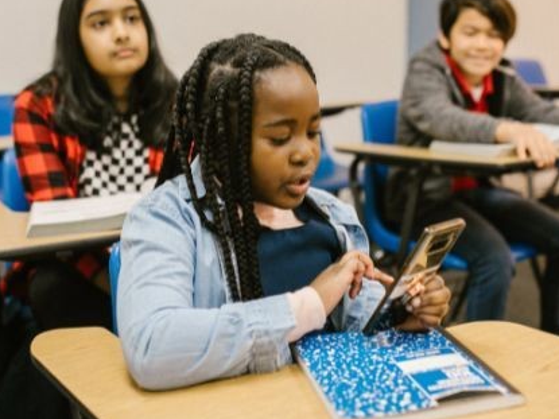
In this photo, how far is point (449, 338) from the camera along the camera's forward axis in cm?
102

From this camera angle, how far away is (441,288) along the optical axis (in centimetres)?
107

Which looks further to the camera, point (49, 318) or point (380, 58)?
point (380, 58)

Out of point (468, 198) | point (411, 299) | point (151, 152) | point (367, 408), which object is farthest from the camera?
point (468, 198)

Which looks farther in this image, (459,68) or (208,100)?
(459,68)

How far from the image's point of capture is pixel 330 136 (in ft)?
13.5

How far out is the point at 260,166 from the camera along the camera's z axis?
43.2 inches

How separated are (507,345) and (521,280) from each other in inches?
107

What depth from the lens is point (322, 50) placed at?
4.01 meters

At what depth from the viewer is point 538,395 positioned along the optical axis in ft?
2.92

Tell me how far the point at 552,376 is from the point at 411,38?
12.3 ft

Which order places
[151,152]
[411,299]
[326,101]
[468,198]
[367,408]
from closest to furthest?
1. [367,408]
2. [411,299]
3. [151,152]
4. [468,198]
5. [326,101]

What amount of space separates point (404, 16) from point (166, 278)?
3.54 m

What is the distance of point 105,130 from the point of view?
209 cm

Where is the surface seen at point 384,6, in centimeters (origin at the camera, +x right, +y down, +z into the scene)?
(57, -110, 417)

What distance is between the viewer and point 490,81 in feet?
9.08

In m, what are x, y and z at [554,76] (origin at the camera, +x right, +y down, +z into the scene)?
(1.74, -0.84, 4.84)

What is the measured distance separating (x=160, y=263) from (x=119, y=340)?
143mm

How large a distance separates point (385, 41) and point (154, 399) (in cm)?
357

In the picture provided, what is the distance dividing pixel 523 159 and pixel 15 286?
1.41m

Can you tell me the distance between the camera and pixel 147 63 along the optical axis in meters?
2.19

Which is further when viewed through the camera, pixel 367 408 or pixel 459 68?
pixel 459 68

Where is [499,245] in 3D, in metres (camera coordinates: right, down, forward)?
(0.65, 0.11, 2.29)
